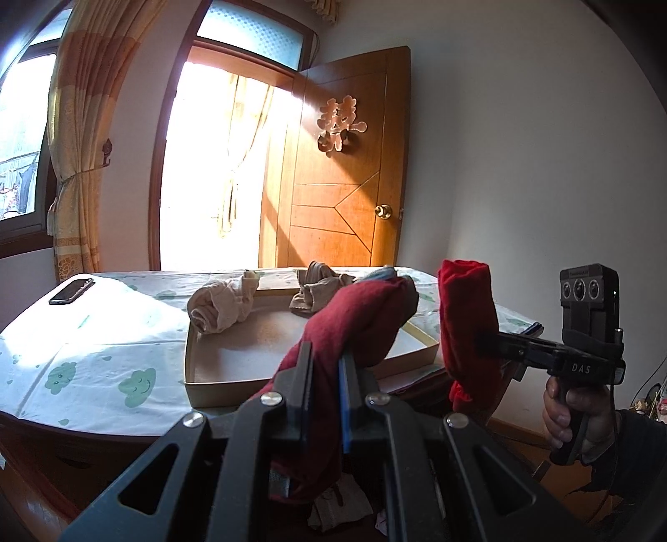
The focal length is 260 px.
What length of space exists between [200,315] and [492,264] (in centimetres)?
109.0

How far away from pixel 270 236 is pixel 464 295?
159.3 centimetres

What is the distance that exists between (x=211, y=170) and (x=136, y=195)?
200.8 cm

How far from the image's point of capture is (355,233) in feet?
3.99

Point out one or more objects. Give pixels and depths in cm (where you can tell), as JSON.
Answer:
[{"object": "black phone", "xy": [72, 291]}, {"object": "shallow cardboard tray", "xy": [234, 386], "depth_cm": 20.2}, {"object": "brass knob", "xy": [382, 212], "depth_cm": 108.1}, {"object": "wooden door", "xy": [342, 167], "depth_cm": 118.7}, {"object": "white cloth", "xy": [88, 355]}]

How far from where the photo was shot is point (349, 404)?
0.08 metres

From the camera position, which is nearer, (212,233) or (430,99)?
(430,99)

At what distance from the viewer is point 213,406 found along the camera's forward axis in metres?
0.20

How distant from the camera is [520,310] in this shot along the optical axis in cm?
86.3

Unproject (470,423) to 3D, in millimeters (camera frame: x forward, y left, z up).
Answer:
(62, -45, -43)

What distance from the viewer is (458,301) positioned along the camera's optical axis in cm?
16.4

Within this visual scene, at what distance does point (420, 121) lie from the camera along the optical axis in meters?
0.97

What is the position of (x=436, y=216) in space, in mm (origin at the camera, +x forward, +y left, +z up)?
(1053, -501, 316)

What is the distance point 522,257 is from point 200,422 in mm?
1161

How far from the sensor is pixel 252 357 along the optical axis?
0.30 metres

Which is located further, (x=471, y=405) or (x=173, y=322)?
(x=173, y=322)

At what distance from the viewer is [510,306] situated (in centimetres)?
89.0

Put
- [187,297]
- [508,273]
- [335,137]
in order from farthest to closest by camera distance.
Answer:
[335,137], [508,273], [187,297]
